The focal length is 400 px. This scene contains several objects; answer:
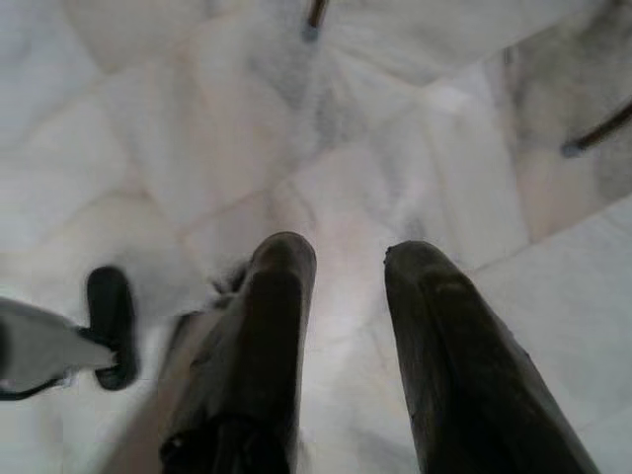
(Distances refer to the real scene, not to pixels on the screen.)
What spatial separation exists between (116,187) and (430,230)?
51.2 cm

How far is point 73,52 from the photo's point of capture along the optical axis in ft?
2.04

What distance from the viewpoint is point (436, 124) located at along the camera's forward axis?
0.66m

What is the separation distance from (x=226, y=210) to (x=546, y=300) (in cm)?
56.1

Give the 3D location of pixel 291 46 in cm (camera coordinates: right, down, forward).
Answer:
(-3.6, -30.3, 63.9)

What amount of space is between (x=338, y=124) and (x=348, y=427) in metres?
0.50

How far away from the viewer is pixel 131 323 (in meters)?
0.62

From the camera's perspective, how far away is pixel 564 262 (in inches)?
26.61

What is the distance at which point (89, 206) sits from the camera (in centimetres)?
62.8

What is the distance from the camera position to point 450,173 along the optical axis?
2.164 ft

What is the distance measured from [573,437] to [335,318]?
1.977 feet

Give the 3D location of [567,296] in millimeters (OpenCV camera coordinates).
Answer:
(435, 106, 680)

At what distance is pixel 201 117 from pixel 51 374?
41.2 centimetres

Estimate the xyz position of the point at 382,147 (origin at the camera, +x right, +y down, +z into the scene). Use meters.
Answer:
(0.112, -0.143, 0.653)

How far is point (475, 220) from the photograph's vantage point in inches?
26.17

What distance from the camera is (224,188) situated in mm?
640

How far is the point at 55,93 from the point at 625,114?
85.4 centimetres

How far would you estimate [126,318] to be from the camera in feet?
2.00
